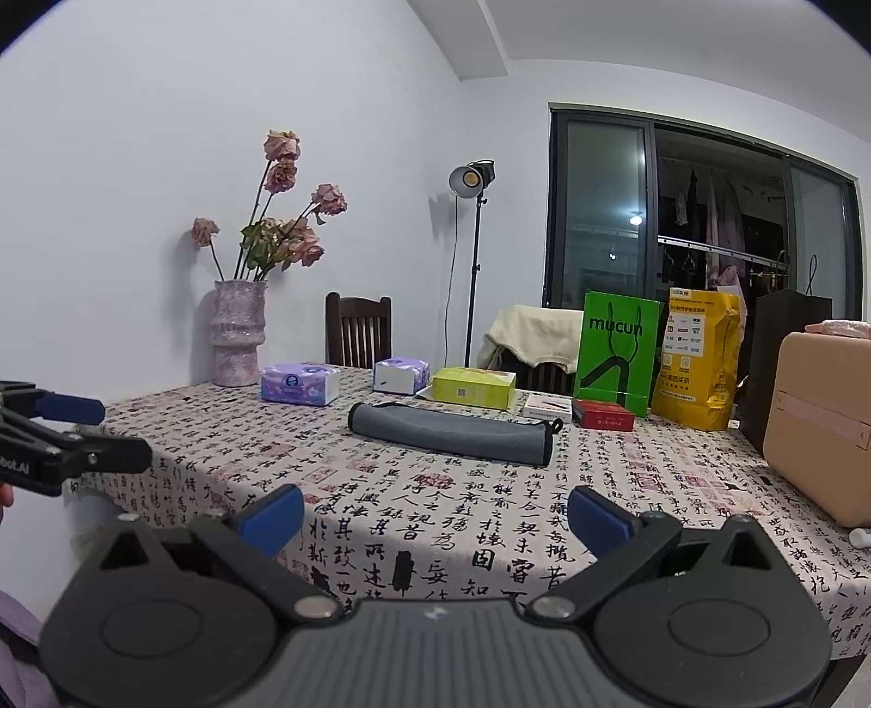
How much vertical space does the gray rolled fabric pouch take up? About 1.6 inches
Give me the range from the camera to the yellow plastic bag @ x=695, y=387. About 29.9 inches
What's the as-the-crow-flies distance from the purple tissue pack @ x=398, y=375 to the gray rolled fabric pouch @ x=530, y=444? About 17.0 inches
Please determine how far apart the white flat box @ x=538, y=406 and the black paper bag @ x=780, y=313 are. About 21.3 inches
